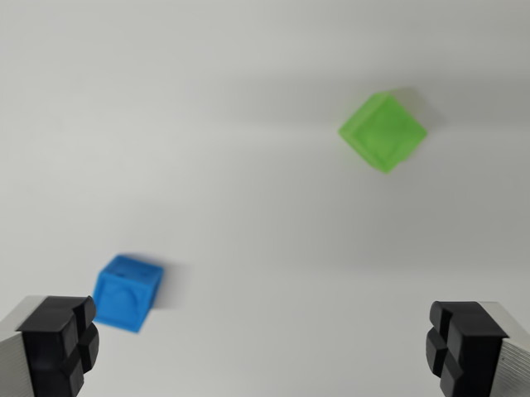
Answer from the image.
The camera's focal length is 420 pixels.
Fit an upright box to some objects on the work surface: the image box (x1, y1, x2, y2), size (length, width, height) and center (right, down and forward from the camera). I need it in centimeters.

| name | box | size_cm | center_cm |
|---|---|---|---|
| green cube | [340, 92, 426, 173] | [6.1, 5.8, 4.8] | [11.4, -6.7, 42.3] |
| blue cube | [94, 256, 163, 332] | [6.1, 5.8, 4.7] | [-14.5, 9.9, 45.1] |

